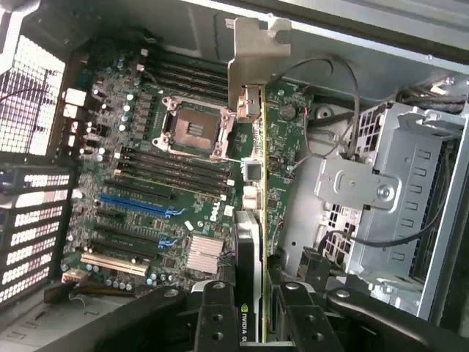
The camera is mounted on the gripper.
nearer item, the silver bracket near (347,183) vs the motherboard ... the silver bracket
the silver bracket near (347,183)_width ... 4.8 centimeters
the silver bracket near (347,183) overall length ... 8.8 centimeters
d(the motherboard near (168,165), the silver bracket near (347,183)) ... 22.3 centimeters
